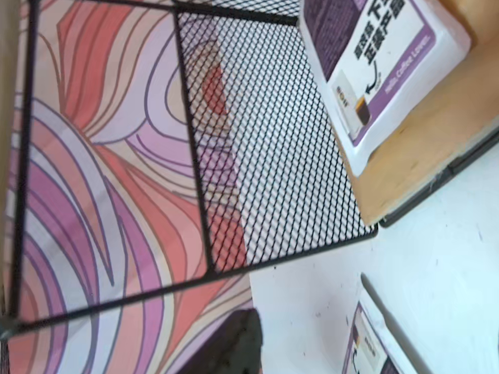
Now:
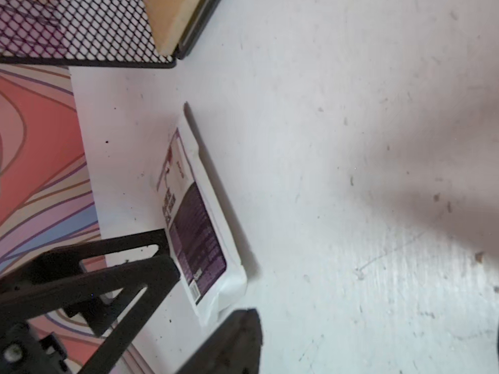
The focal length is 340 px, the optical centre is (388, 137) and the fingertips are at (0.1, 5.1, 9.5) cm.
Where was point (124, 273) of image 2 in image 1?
out of view
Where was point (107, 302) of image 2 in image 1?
out of view
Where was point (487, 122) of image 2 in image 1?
out of view
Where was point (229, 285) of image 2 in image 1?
out of view
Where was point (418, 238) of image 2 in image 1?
out of view
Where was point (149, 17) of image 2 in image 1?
[358, 198]
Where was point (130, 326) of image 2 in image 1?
out of view
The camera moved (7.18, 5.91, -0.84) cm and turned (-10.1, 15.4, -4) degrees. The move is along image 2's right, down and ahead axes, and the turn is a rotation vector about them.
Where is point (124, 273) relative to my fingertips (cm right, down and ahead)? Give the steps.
In image 1: out of view, so can't triangulate
Depth by eye ≈ 17.6 cm
Right of the camera ≈ -13.7 cm
Down from the camera ≈ 6.6 cm
Offset = (right, down, depth) − fingertips = (-13.7, 6.6, 17.6) − (0.1, 5.1, 9.5) = (-13.8, 1.5, 8.1) cm
Between the fingers? no
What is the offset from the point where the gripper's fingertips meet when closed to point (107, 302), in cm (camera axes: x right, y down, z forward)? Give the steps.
In image 1: out of view, so can't triangulate
Depth by eye ≈ 25.1 cm
Right of the camera ≈ -20.8 cm
Down from the camera ≈ 11.4 cm
Offset = (right, down, depth) − fingertips = (-20.8, 11.4, 25.1) − (0.1, 5.1, 9.5) = (-20.9, 6.3, 15.6) cm
Between the fingers? no
